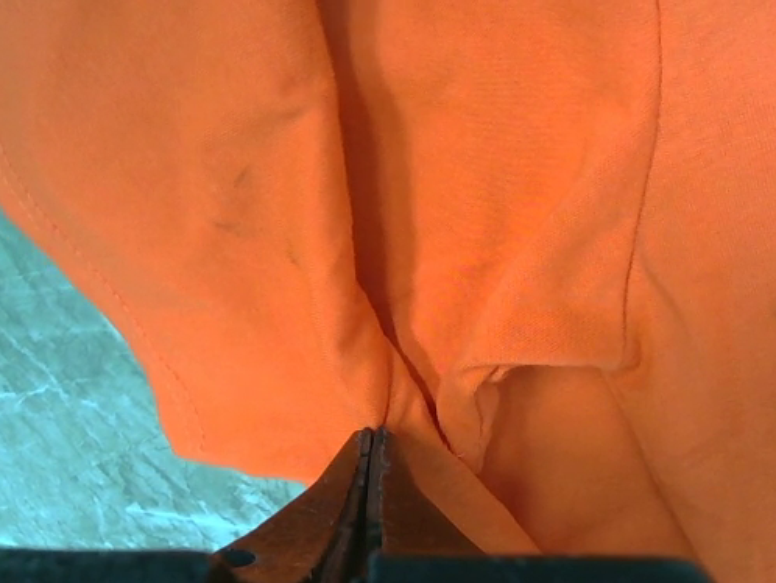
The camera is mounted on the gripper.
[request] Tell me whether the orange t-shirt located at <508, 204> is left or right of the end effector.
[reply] Right.
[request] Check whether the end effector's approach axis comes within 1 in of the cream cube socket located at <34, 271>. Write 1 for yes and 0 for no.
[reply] Can't see any cream cube socket.
